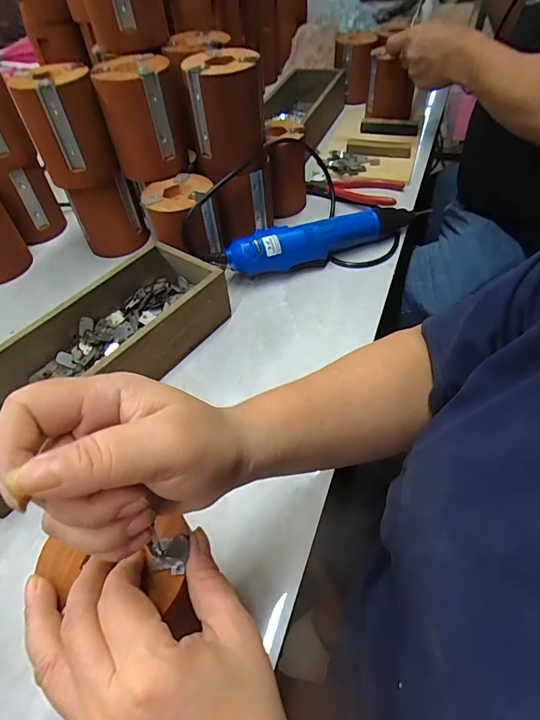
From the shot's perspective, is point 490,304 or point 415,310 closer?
point 490,304

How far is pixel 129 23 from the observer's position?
44.8 cm

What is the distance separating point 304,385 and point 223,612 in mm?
122

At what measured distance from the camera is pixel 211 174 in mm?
502

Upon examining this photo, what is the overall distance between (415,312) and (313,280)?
0.714 ft

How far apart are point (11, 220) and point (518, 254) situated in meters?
0.686

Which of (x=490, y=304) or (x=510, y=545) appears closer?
(x=510, y=545)

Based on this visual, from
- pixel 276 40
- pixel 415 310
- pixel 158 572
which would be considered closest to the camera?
pixel 158 572

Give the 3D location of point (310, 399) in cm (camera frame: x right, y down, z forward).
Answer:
(2.3, 2.2, 24.1)

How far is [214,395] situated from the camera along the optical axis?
1.365 ft

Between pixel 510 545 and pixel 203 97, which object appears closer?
pixel 510 545

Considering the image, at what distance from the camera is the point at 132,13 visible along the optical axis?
1.445 feet

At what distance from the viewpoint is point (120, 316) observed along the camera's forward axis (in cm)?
46.6

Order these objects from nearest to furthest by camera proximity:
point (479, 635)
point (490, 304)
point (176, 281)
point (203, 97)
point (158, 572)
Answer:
point (479, 635), point (158, 572), point (490, 304), point (203, 97), point (176, 281)

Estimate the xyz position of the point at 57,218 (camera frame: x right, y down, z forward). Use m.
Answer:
(-0.302, -0.201, 0.614)

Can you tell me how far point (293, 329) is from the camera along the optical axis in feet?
1.512

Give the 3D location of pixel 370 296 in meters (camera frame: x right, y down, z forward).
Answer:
(0.111, -0.071, 0.478)

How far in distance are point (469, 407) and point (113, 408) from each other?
0.178 meters

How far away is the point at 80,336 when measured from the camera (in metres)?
0.431

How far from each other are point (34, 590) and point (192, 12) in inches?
30.86

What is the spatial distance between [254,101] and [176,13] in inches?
14.54

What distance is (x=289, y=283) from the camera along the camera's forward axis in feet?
1.653

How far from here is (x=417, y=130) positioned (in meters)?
0.726
